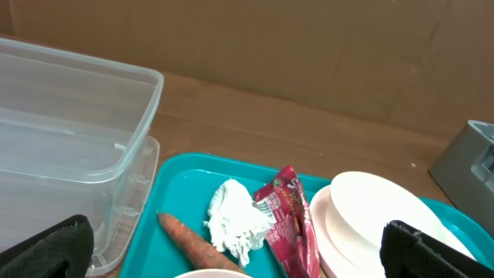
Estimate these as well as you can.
[INFO] closest to fingertips between the teal tray near column 195, row 172 and the carrot near column 205, row 258: the carrot
[INFO] offset from gripper axis to the red shiny snack wrapper near column 290, row 236: 51 millimetres right, 154 millimetres down
[INFO] fingertip plane to the red shiny snack wrapper near column 290, row 236: 146 millimetres
